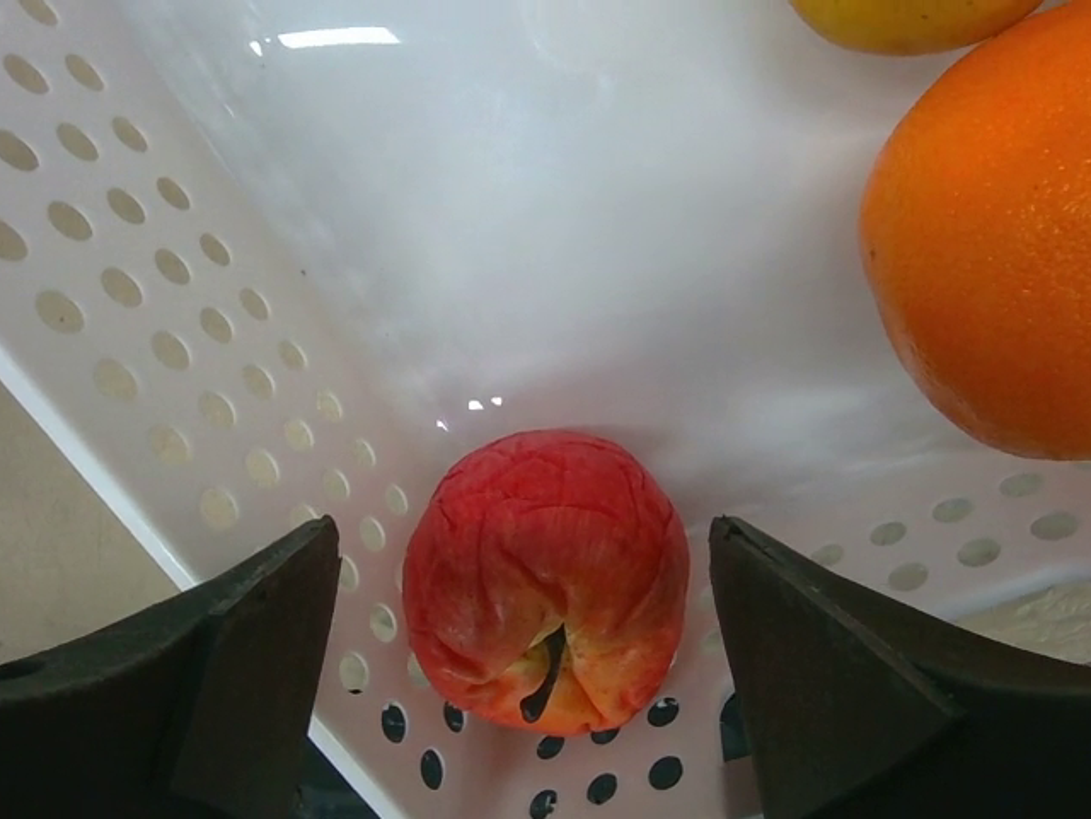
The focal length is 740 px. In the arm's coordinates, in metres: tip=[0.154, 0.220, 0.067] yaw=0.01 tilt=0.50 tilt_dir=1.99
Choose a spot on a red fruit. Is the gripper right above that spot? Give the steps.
Red fruit: at (548, 558)
Going straight down, the gripper lands at: (524, 550)
Error right in the picture ≈ 0.006 m
Error up in the picture ≈ 0.002 m
Picture right, in the arm's axes = (cos(yaw), sin(yaw)) = (cos(0.01), sin(0.01)) = (1.000, 0.010)
Picture up, in the arm's axes = (-sin(yaw), cos(yaw)) = (-0.010, 1.000)
Move = error right × picture right + error up × picture up = 0.006 × (1.000, 0.010) + 0.002 × (-0.010, 1.000) = (0.006, 0.002) m
Goal = tip + move = (0.154, 0.220) + (0.006, 0.002) = (0.160, 0.222) m
Length of the move = √(0.006² + 0.002²) = 0.006 m
Lined up (within 0.02 m)? 0.006 < 0.02, so yes
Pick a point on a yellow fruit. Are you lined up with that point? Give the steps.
Yellow fruit: at (943, 33)
Going straight down, the gripper lands at: (524, 550)
Error right in the picture ≈ 0.066 m
Error up in the picture ≈ 0.093 m
Picture right, in the arm's axes = (cos(yaw), sin(yaw)) = (cos(0.01), sin(0.01)) = (1.000, 0.010)
Picture up, in the arm's axes = (-sin(yaw), cos(yaw)) = (-0.010, 1.000)
Move = error right × picture right + error up × picture up = 0.066 × (1.000, 0.010) + 0.093 × (-0.010, 1.000) = (0.065, 0.094) m
Goal = tip + move = (0.154, 0.220) + (0.065, 0.094) = (0.219, 0.314) m
Length of the move = √(0.065² + 0.094²) = 0.114 m
Lined up (within 0.02 m)? 0.114 ≥ 0.02, so no
